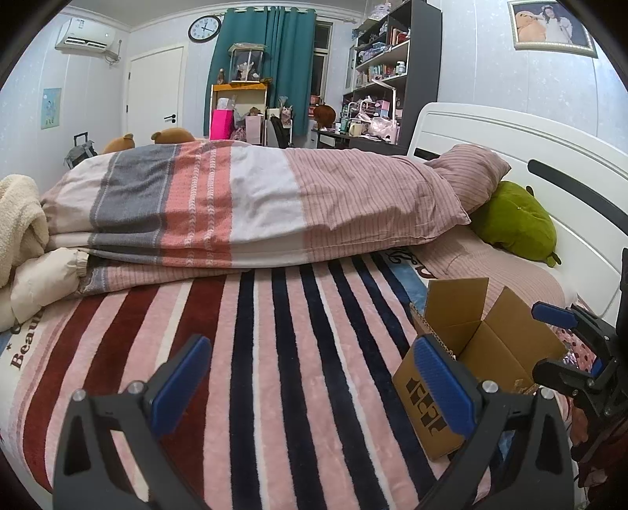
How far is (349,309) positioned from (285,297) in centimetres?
13.3

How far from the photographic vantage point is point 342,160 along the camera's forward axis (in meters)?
0.619

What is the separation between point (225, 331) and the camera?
389mm

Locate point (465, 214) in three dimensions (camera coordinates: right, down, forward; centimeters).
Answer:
(38.5, -13.0, 51.1)

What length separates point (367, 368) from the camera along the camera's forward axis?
13.87 inches

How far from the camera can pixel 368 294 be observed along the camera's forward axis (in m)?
0.522

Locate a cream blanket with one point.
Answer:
[20,212]

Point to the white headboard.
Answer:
(510,141)

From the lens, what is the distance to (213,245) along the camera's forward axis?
481mm

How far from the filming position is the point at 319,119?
2078 millimetres

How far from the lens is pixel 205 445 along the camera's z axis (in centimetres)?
21.4

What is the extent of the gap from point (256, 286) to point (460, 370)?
0.467m

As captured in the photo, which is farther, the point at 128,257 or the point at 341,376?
the point at 128,257

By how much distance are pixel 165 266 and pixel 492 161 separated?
3.050 ft

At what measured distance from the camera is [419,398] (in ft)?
0.855

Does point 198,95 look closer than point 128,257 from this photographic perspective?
No

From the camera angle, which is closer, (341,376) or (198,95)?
(341,376)

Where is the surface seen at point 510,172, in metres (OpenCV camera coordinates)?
(0.785, -0.372, 0.660)

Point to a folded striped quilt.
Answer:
[243,204]

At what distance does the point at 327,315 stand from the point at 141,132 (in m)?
3.344

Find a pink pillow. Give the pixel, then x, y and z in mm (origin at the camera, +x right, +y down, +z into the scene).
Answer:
(471, 177), at (447, -249, 538)
